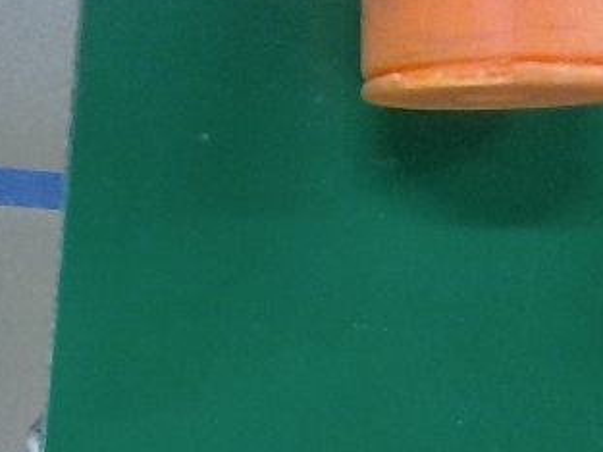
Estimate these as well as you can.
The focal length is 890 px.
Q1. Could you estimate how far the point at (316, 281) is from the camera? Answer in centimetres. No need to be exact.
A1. 18 cm

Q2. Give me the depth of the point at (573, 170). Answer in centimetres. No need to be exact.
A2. 18 cm

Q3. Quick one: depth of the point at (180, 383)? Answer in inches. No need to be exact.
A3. 7 in

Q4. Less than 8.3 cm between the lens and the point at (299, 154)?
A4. nope

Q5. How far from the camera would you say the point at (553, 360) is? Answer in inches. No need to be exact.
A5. 7 in

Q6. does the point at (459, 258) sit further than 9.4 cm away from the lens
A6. yep

